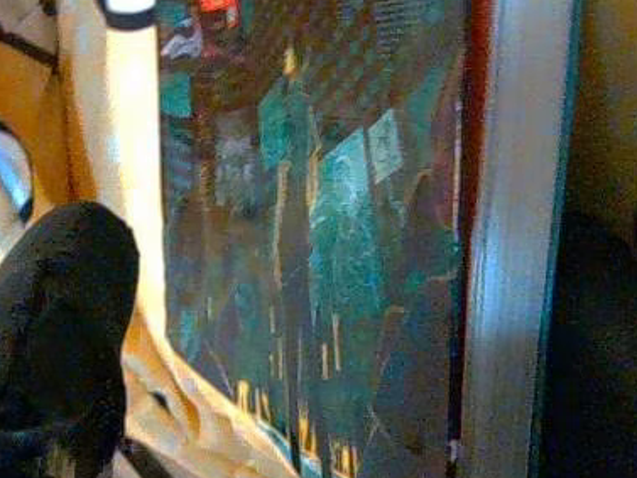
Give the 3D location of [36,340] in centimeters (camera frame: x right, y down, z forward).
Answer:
(-2.8, 1.0, 6.7)

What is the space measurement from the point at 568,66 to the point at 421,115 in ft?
0.051

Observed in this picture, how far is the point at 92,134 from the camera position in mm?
255

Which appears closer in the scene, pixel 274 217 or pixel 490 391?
pixel 490 391

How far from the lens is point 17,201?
0.236m

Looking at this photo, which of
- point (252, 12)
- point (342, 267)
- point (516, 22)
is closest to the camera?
point (516, 22)

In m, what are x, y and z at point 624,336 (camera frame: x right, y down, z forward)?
(0.030, 0.010, 0.073)

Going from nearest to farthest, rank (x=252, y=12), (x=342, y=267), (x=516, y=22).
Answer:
(x=516, y=22) < (x=342, y=267) < (x=252, y=12)

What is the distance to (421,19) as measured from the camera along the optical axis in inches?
2.86

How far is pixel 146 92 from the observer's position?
21.4 centimetres

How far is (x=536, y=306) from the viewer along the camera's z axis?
0.071 metres

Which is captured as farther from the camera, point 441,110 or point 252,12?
point 252,12

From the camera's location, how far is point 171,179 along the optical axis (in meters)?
0.195

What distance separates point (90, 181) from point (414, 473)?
0.695 feet

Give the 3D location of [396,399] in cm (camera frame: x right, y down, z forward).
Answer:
(0.9, 1.9, 8.7)

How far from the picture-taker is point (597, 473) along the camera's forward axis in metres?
0.073

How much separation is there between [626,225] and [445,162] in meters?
0.037

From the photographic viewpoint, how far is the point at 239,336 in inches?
6.40

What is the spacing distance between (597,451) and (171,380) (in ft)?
0.607

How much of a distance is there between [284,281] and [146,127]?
0.108 meters

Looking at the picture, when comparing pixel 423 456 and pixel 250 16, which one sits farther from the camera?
pixel 250 16

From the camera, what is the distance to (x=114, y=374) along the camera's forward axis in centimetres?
7.6
